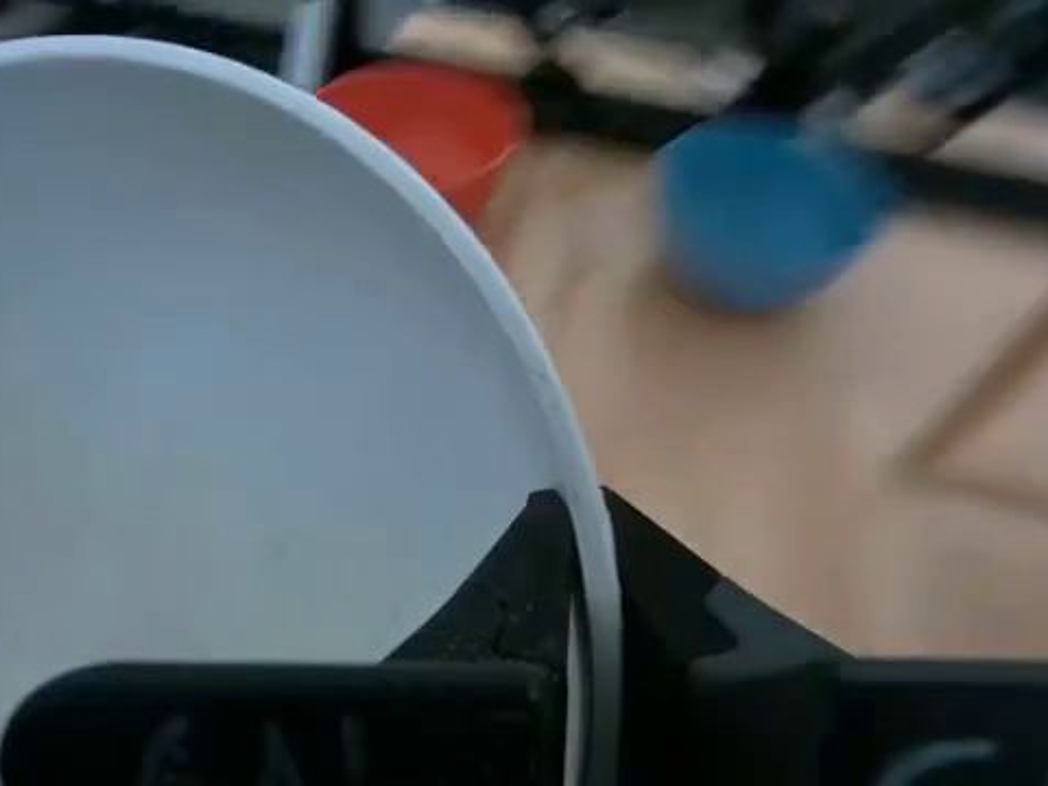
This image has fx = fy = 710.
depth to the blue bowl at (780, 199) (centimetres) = 48.3
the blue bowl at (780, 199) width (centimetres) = 14.4
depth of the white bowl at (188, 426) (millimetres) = 141
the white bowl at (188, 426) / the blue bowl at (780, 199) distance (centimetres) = 45.2
